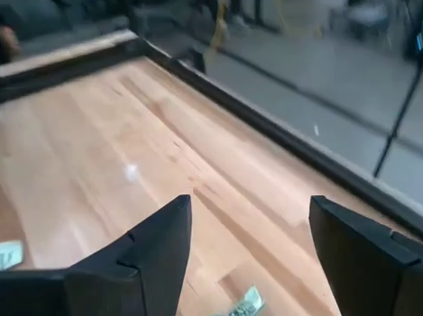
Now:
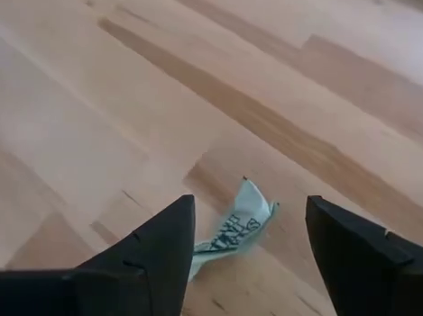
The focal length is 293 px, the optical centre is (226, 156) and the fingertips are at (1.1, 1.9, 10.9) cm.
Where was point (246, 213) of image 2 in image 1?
[249, 303]
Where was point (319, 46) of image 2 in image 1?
[304, 228]
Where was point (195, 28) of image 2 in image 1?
[241, 204]
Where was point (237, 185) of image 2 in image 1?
[247, 288]
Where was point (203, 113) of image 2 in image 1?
[236, 249]
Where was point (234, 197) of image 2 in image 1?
[244, 294]
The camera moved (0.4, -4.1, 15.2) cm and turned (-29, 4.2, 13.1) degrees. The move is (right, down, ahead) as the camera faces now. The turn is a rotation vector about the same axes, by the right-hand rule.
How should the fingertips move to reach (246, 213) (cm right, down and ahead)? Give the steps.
Same point in image 1: (249, 303)
Lens distortion: small
Without the rotation = (249, 303) rotated by (29, -4.2, -13.1) degrees = (239, 139)
Parallax in y = 139 - 213 = -74 px
Pixels from centre = 139 - 156 = -17 px
Depth = (focal length * move down - pixels from centre * move ahead) / parallax = (293 * (-4.1) - (-17) * 15.2) / (-74) = (-1201.3 - (-258.4)) / (-74) = -942.9 / (-74) = 12.7 cm
Right of the camera = (x - centre x) * depth / focal length = (246 - 226) * 12.7 / 293 = 0.9 cm
Down from the camera = (y - centre y) * depth / focal length = (213 - 156) * 12.7 / 293 = 2.5 cm
From the fingertips = (right, down, depth) - fingertips = (0.9, 2.5, 12.7) - (1.1, 1.9, 10.9) = (-0.2, 0.6, 1.8) cm
Would the fingertips close on that exact spot? maybe
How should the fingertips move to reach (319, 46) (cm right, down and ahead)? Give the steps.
Same point in image 1: (304, 228)
Lens distortion: small
Without the rotation = (304, 228) rotated by (29, -4.2, -13.1) degrees = (279, 60)
Parallax in x = 279 - 319 = -40 px
Pixels from centre = 279 - 226 = 53 px
Depth = (focal length * move right - pixels from centre * move ahead) / parallax = (293 * 0.4 - 53 * 15.2) / (-40) = (117.2 - 805.6) / (-40) = -688.4 / (-40) = 17.2 cm
Right of the camera = (x - centre x) * depth / focal length = (319 - 226) * 17.2 / 293 = 5.5 cm
Down from the camera = (y - centre y) * depth / focal length = (46 - 156) * 17.2 / 293 = -6.5 cm
From the fingertips = (right, down, depth) - fingertips = (5.5, -6.5, 17.2) - (1.1, 1.9, 10.9) = (4.4, -8.4, 6.3) cm
Would the fingertips close on that exact spot? no
